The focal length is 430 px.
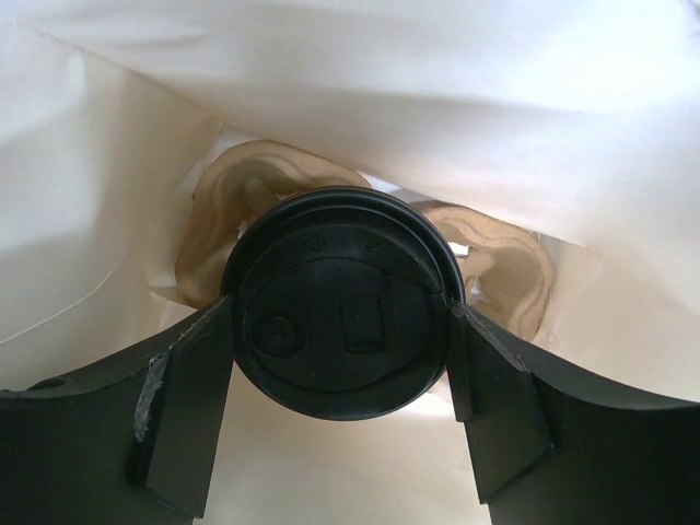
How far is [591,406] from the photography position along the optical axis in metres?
0.062

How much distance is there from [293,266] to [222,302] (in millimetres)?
25

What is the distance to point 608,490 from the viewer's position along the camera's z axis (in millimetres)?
62

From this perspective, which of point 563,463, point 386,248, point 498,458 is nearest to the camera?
point 563,463

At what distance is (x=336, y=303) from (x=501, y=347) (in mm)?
55

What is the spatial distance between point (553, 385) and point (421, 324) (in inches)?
2.49

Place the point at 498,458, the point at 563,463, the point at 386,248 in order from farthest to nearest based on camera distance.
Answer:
1. the point at 386,248
2. the point at 498,458
3. the point at 563,463

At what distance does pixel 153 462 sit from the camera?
84 millimetres

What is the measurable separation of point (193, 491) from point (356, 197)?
0.095 m

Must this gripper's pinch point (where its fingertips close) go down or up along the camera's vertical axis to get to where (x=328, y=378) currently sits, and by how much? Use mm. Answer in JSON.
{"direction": "down", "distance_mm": 21}

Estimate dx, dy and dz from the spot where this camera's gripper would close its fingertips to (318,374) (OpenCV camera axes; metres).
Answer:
(-0.008, 0.020, -0.005)

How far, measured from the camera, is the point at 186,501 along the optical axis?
0.102 m

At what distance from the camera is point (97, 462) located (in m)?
0.067

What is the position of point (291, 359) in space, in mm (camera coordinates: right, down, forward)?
(-20, 32, 143)

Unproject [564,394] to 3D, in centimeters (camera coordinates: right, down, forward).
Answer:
(3.6, 2.2, 7.1)

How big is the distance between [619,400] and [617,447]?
0.012 m

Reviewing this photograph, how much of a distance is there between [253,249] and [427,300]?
0.060 meters

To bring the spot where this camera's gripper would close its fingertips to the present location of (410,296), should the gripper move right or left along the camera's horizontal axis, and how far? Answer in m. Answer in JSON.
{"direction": "right", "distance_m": 0.022}

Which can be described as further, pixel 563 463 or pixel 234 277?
pixel 234 277

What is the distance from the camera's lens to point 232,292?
0.146 meters

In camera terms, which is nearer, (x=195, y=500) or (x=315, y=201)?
(x=195, y=500)

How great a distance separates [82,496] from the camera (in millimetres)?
67

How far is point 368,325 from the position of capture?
0.140 metres

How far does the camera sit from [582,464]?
0.065 metres

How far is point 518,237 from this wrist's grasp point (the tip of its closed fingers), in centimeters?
8.5

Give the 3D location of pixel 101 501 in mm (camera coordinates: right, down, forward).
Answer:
(-43, 41, 72)

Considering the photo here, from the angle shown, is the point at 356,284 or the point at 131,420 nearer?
the point at 131,420
